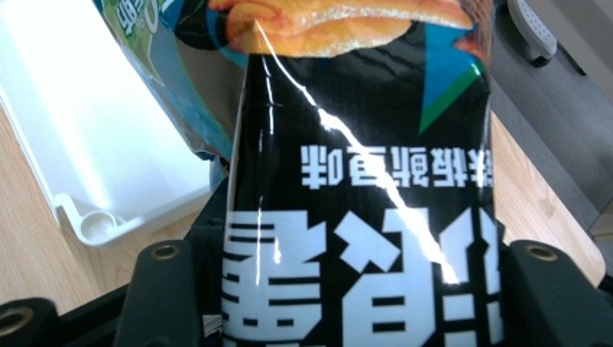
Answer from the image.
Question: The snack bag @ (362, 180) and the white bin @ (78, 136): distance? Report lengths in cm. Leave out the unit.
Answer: 28.0

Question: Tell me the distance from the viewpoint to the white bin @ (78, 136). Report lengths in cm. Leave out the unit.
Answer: 25.7

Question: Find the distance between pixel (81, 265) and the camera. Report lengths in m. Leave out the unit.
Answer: 0.227

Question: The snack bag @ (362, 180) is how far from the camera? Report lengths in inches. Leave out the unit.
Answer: 2.4

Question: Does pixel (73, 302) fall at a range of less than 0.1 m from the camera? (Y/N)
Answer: N

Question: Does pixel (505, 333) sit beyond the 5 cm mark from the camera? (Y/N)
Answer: Y

